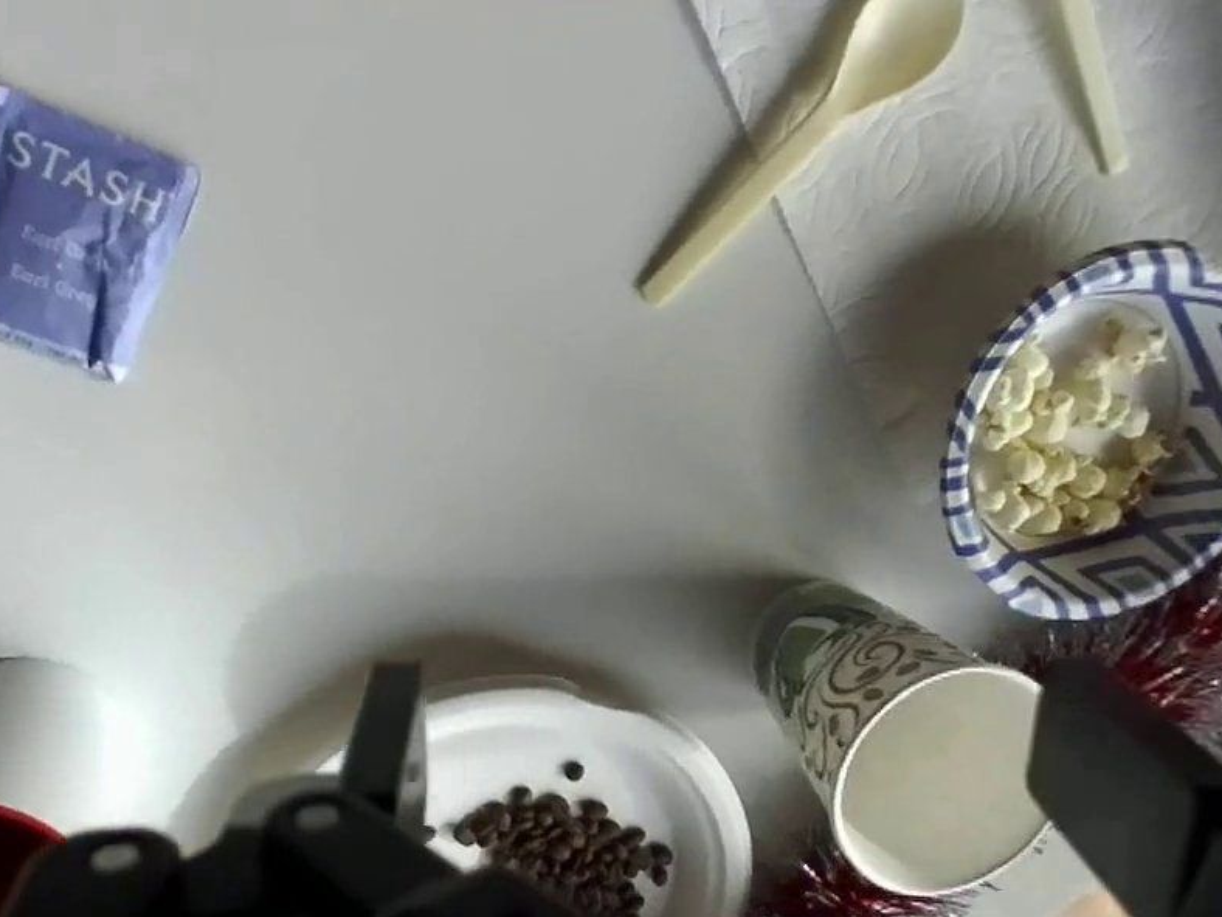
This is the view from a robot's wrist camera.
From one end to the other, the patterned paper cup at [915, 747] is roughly 11 cm.
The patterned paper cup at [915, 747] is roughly 8 cm across.
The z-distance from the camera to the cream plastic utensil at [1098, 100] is 42 cm.
